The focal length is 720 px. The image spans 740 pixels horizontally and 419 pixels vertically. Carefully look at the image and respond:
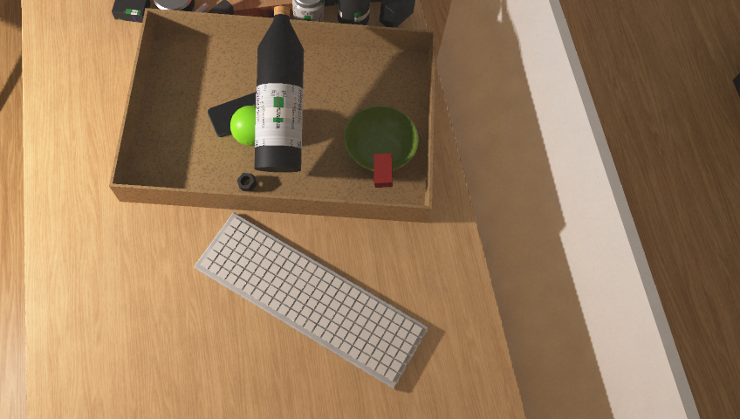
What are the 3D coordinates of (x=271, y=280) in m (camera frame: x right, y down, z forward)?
(-0.183, 0.133, 1.342)

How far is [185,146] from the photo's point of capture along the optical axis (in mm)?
1448

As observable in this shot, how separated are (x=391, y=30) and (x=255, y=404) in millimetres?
790

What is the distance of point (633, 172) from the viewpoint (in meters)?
2.280

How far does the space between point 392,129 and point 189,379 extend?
624mm

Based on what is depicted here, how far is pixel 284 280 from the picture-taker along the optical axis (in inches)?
52.95

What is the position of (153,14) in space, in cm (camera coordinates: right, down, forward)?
(-44.8, -40.3, 148.8)

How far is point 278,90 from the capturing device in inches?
52.25

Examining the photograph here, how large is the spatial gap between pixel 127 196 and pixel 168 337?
11.09 inches

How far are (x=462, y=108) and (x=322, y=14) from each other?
701 millimetres

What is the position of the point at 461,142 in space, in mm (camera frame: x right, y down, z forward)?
(276, -202, 2179)

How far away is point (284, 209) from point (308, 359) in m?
0.289

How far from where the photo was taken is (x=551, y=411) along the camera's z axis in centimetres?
172.2

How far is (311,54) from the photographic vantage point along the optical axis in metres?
1.544

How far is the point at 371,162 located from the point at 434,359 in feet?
1.338

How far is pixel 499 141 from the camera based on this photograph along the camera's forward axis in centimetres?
181.0

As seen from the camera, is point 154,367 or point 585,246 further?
point 585,246

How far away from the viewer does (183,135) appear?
145.6cm

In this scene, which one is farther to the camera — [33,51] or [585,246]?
[33,51]

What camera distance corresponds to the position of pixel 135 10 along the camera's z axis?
60.25 inches

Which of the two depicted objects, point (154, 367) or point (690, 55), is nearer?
point (154, 367)

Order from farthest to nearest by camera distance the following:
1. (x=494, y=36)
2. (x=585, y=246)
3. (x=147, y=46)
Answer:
(x=494, y=36) > (x=147, y=46) > (x=585, y=246)

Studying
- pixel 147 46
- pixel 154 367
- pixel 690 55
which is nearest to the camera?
pixel 154 367
